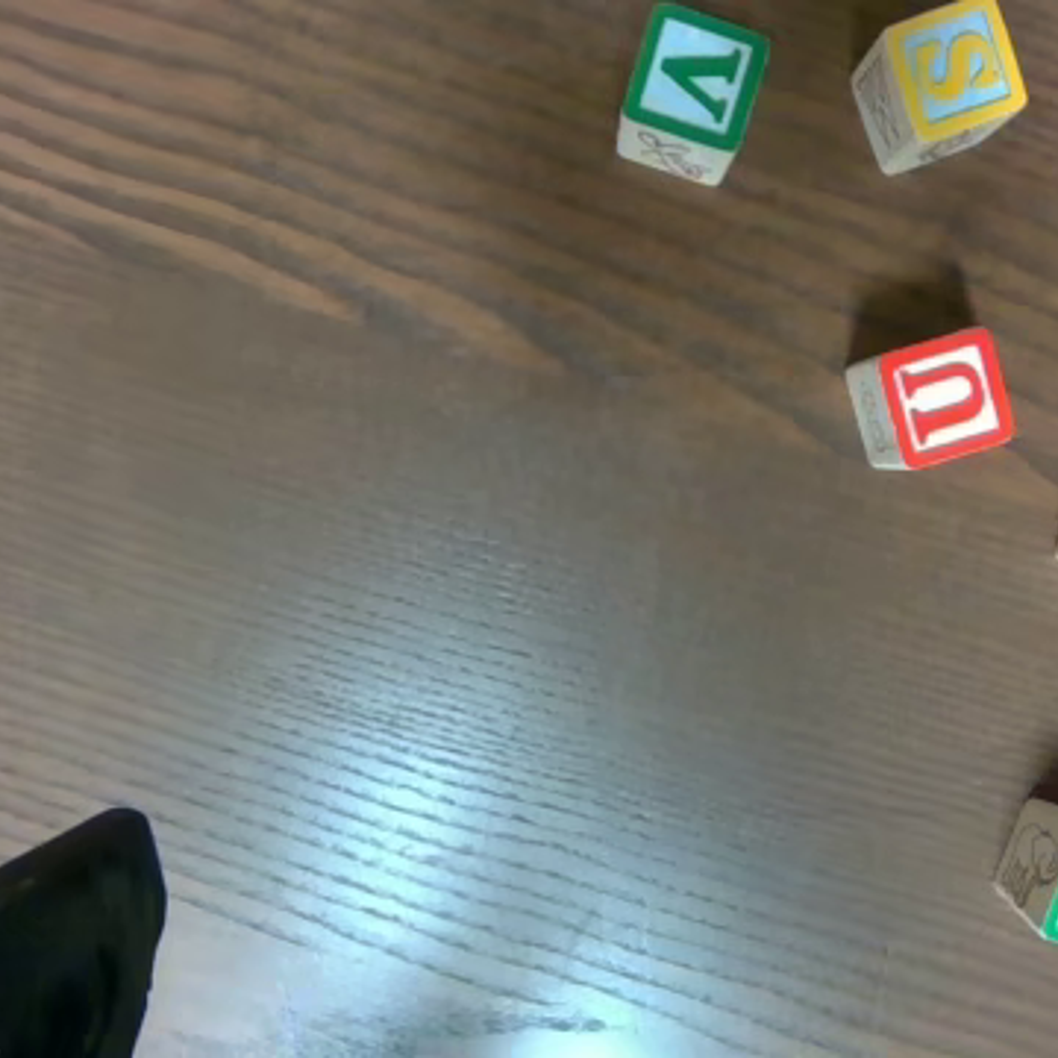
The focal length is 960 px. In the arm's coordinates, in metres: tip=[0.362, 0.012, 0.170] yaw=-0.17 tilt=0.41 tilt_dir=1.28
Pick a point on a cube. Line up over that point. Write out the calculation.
Cube: at (706, 57)
Where the gripper would land: (576, 615)
Error right in the image ≈ 0.029 m
Error up in the image ≈ 0.142 m
Image right, in the arm's axes = (cos(yaw), sin(yaw)) = (cos(-0.17), sin(-0.17)) = (0.986, -0.169)
Image up, in the arm's axes = (-sin(yaw), cos(yaw)) = (0.169, 0.986)
Move = error right × image right + error up × image up = 0.029 × (0.986, -0.169) + 0.142 × (0.169, 0.986) = (0.053, 0.135) m
Goal = tip + move = (0.362, 0.012) + (0.053, 0.135) = (0.415, 0.147) m
Distance to move = √(0.053² + 0.135²) = 0.145 m
Already lined up (within 0.02 m)? 0.145 ≥ 0.02, so no
